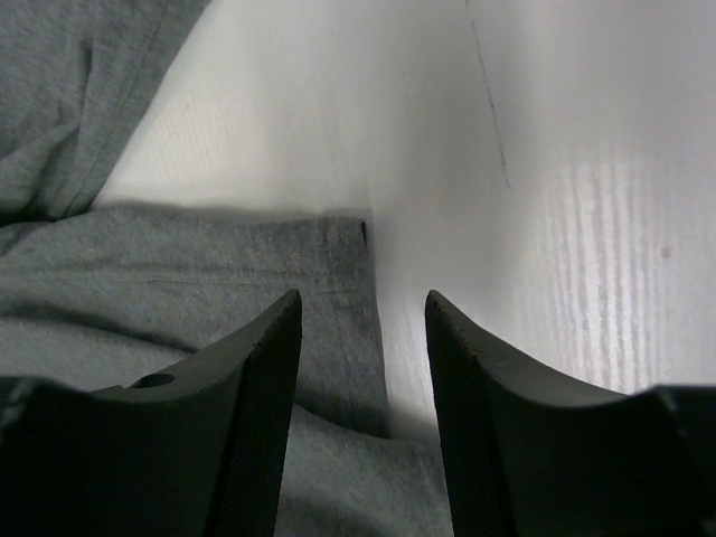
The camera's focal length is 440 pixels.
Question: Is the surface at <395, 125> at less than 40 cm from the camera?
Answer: Yes.

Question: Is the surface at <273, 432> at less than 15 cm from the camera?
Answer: Yes.

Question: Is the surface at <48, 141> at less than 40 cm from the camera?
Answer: Yes.

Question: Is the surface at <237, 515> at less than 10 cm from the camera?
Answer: Yes.

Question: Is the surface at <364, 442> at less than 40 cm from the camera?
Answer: Yes.

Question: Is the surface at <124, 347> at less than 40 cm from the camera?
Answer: Yes.

